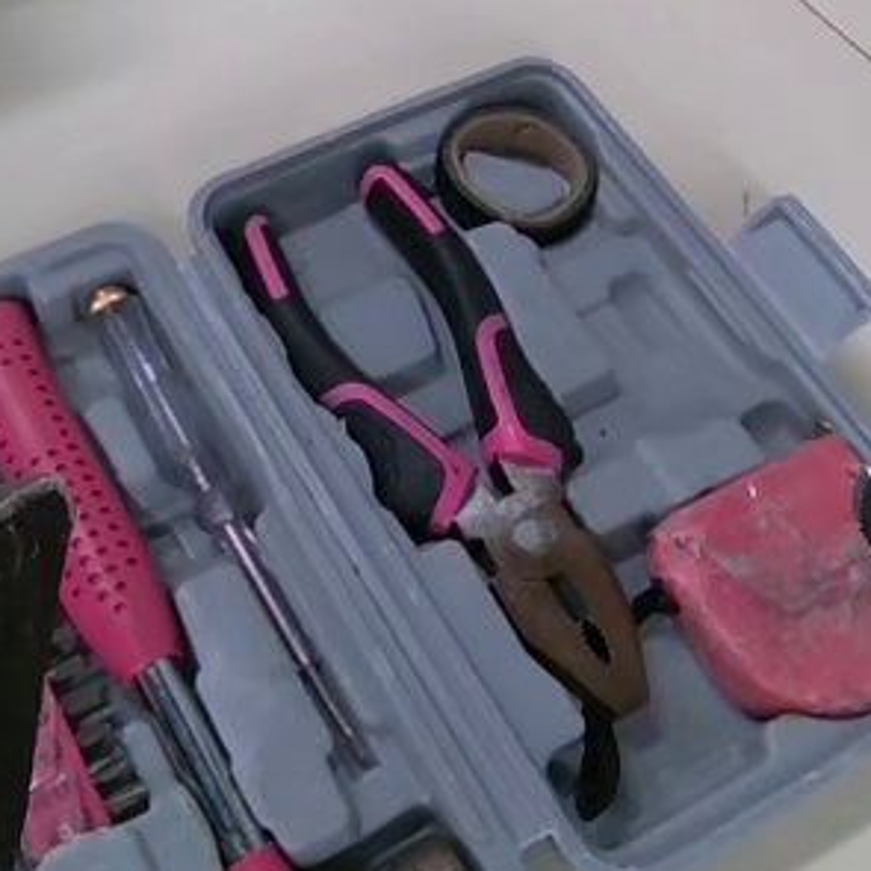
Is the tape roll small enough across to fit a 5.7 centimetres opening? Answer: Yes.
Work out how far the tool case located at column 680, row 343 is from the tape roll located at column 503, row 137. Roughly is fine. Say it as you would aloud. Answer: Eight centimetres.
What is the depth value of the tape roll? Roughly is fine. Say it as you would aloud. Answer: Thirty-two centimetres.
